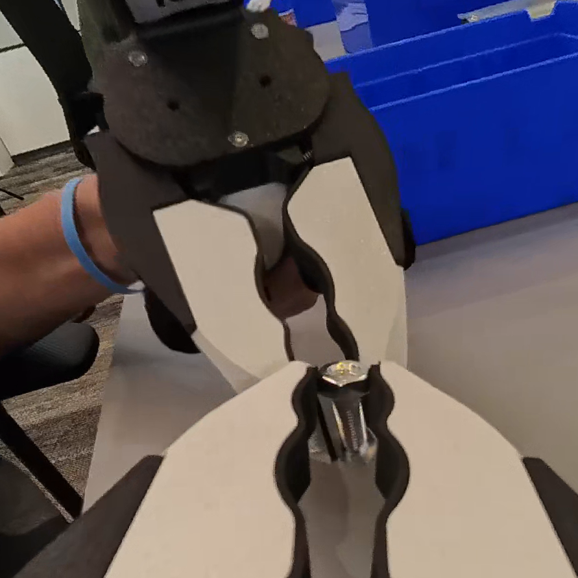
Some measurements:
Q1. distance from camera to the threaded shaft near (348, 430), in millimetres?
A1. approx. 136 millimetres

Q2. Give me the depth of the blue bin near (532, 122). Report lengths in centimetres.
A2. approx. 36.3 centimetres

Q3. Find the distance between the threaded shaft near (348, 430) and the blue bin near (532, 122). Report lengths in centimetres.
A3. approx. 30.6 centimetres

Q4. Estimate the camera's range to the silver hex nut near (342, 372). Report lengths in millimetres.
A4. approx. 138 millimetres

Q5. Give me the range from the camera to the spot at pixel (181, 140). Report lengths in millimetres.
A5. approx. 181 millimetres

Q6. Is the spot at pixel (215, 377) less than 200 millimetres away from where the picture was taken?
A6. no

